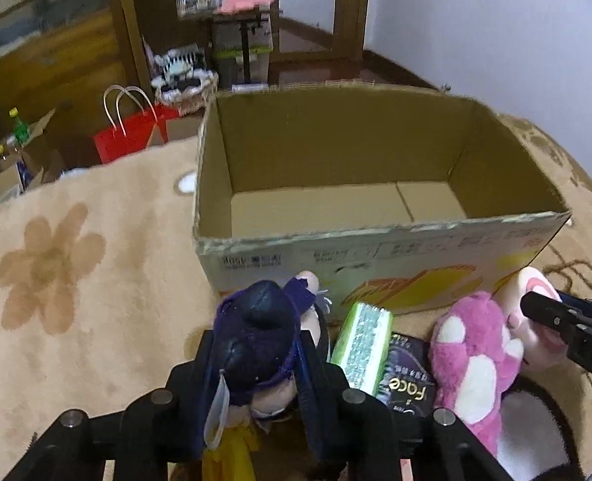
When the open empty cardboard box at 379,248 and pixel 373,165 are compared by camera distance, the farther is pixel 373,165.
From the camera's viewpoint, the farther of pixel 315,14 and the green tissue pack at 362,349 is pixel 315,14.
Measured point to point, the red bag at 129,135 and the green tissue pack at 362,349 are 730 mm apart.
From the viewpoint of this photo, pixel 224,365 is 90 mm away.
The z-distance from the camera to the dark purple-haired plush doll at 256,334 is 97 mm.
